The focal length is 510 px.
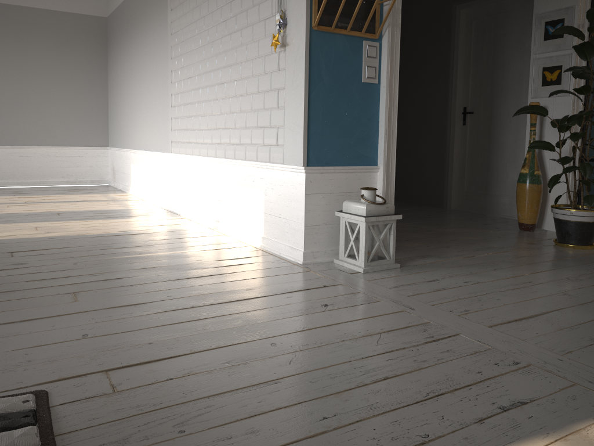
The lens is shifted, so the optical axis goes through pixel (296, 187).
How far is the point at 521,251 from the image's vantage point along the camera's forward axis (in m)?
3.63

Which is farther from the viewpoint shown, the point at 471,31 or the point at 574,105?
the point at 471,31

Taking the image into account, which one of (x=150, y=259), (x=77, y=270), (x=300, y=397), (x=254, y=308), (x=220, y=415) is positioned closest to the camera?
(x=220, y=415)

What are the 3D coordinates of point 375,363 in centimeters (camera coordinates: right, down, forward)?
(27, 59, 174)

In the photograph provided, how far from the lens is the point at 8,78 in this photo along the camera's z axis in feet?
24.4

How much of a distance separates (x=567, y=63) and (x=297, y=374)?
13.0ft

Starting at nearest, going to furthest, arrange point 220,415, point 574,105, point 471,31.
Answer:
point 220,415 → point 574,105 → point 471,31

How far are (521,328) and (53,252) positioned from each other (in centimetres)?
277

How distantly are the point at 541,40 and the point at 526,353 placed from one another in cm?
360

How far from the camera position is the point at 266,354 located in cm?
180

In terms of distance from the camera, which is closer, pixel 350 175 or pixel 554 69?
pixel 350 175

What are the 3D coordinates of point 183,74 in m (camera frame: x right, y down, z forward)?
(-1.08, -1.08, 4.89)

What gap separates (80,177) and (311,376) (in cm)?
732

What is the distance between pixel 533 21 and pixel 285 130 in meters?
2.87

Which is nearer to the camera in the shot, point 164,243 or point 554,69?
point 164,243

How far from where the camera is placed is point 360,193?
3.32 metres

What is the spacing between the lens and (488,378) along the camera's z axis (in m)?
1.65

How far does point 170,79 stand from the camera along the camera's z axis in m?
5.26

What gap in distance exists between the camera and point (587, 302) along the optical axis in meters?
2.48

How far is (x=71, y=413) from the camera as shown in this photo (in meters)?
1.39

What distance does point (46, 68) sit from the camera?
25.2 feet

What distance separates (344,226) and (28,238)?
7.64ft

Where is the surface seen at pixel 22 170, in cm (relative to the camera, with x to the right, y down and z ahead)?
(-408, -26, 763)
